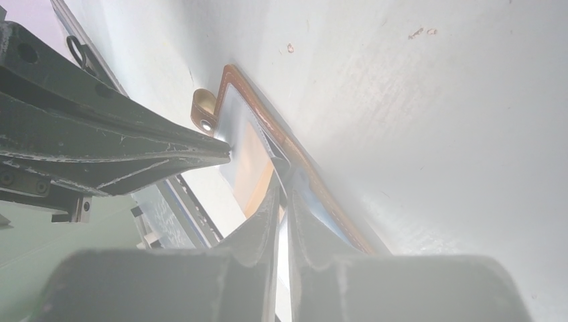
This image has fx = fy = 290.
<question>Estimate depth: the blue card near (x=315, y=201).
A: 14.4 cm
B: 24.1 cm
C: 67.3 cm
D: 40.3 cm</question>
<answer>A</answer>
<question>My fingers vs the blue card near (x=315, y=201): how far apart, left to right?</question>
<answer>Right by 1.6 cm</answer>
